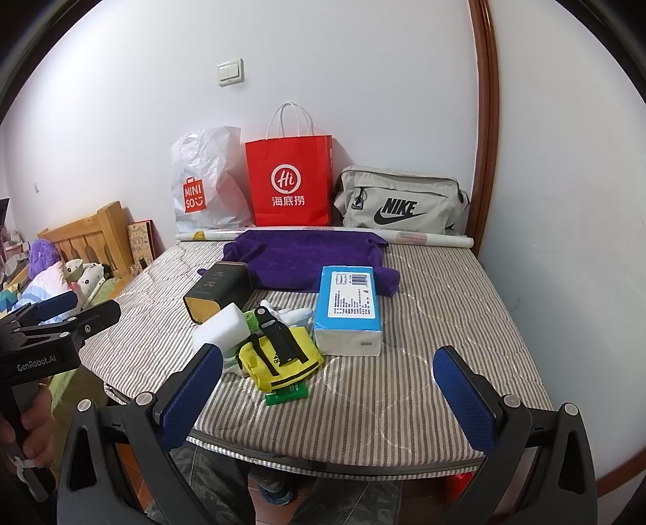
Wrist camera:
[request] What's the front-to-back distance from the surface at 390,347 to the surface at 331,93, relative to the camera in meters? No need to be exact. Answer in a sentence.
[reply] Depth-wise, the surface at 331,93 exceeds the surface at 390,347 by 0.24 meters.
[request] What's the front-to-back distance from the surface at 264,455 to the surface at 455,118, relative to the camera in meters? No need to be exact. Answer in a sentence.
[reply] Depth-wise, the surface at 455,118 exceeds the surface at 264,455 by 0.34 meters.
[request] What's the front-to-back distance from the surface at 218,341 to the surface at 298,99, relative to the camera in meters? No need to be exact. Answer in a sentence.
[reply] Depth-wise, the surface at 298,99 exceeds the surface at 218,341 by 0.32 meters.
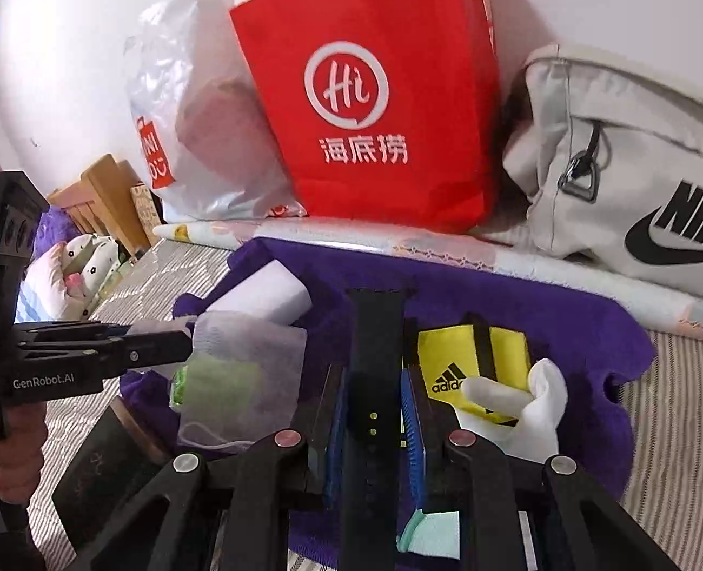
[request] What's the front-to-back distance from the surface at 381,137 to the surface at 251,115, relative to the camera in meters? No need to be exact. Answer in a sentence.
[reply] Depth-wise, the surface at 251,115 exceeds the surface at 381,137 by 0.08 meters.
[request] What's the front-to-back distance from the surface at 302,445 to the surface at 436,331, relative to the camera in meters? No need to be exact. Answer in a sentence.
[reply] Depth-wise, the surface at 436,331 exceeds the surface at 302,445 by 0.13 meters.
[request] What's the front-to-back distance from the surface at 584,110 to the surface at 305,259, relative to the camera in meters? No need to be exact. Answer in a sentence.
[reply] Depth-wise, the surface at 305,259 exceeds the surface at 584,110 by 0.12 meters.
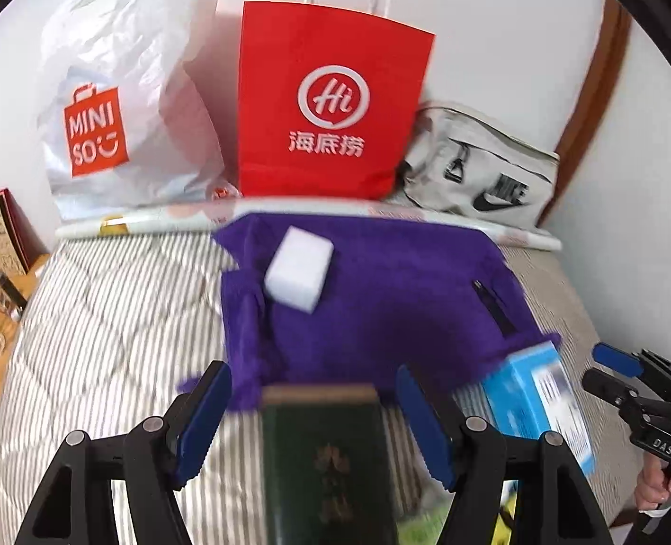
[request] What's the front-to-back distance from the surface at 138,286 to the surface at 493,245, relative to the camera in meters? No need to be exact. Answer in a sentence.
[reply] Depth-wise, the surface at 493,245 exceeds the surface at 138,286 by 0.12 meters.
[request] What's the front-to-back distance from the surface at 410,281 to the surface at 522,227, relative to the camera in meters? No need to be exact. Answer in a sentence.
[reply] Depth-wise, the surface at 522,227 exceeds the surface at 410,281 by 0.12 meters.
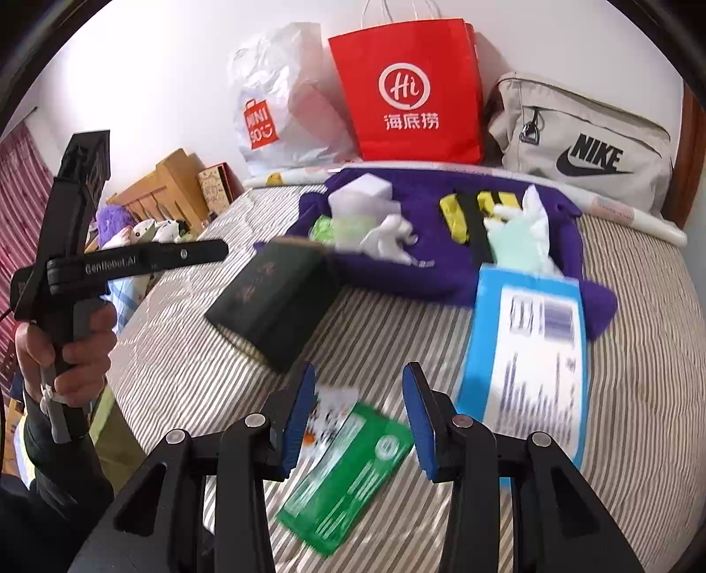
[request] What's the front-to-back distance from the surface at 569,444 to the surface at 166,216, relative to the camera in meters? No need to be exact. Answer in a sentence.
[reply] Depth-wise, the surface at 166,216 exceeds the surface at 569,444 by 0.97 meters.
